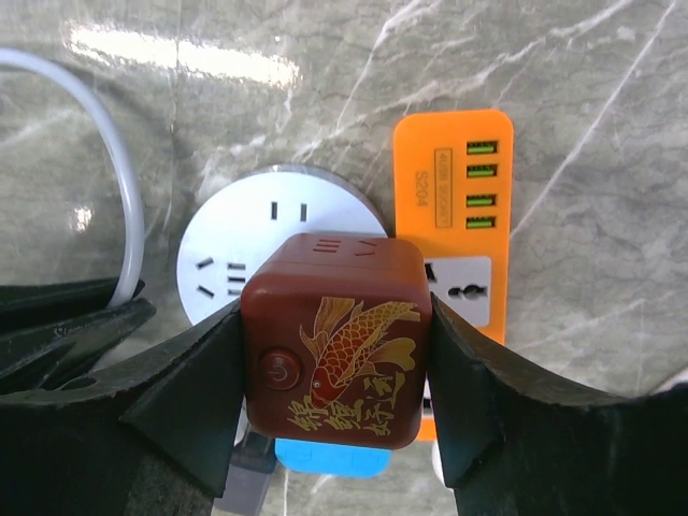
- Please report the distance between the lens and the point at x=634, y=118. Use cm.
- Somewhere near 19.9 centimeters.
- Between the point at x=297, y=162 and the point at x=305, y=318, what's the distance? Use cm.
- Looks like 10.5 centimeters.
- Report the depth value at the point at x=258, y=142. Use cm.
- Looks like 20.1 centimeters.
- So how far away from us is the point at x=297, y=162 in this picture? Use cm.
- 20.4 centimeters or so.
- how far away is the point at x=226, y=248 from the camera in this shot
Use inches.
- That's 7.4 inches.
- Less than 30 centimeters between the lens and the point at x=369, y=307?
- yes
